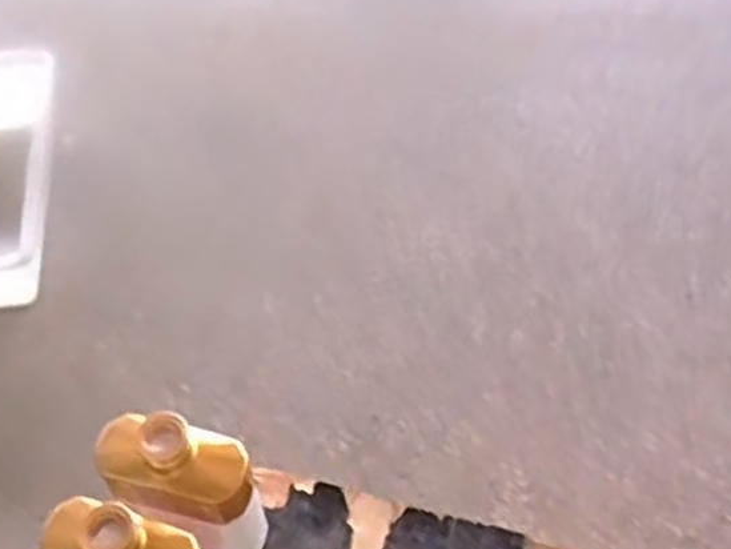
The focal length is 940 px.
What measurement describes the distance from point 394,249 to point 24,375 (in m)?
0.620

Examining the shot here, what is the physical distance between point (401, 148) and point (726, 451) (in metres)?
0.768

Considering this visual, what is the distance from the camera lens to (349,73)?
189.9cm

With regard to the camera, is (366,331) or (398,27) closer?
(366,331)

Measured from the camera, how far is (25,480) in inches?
54.25

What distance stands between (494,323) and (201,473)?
897mm

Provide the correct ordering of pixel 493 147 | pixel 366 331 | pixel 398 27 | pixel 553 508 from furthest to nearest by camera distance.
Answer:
pixel 398 27 → pixel 493 147 → pixel 366 331 → pixel 553 508

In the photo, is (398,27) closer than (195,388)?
No

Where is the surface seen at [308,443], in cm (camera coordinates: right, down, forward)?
(-8.3, 24.5, 136.3)

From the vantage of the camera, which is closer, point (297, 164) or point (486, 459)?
point (486, 459)

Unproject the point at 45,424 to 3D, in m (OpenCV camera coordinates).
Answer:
(-0.481, 0.226, 1.409)

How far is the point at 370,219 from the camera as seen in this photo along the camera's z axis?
162.4 centimetres

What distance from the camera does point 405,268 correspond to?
1569 mm

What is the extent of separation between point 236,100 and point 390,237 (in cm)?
45.9

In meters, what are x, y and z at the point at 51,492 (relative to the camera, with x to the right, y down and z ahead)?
(-0.465, 0.322, 1.377)

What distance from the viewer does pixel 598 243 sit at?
5.200 ft

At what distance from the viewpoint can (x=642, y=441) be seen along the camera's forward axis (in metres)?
1.360

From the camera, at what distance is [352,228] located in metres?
1.614

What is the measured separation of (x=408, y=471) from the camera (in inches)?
51.80

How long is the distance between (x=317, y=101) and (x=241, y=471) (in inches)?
49.05

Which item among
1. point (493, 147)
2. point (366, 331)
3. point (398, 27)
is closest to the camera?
point (366, 331)

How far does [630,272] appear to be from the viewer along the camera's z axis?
157.2 cm

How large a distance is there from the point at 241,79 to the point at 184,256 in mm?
444
